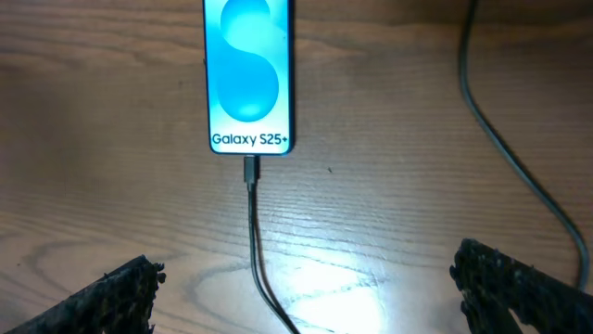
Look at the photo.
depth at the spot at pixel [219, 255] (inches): 11
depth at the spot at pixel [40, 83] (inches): 12
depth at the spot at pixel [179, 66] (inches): 10
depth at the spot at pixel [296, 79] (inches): 9
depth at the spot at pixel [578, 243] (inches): 8
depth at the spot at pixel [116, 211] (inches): 12
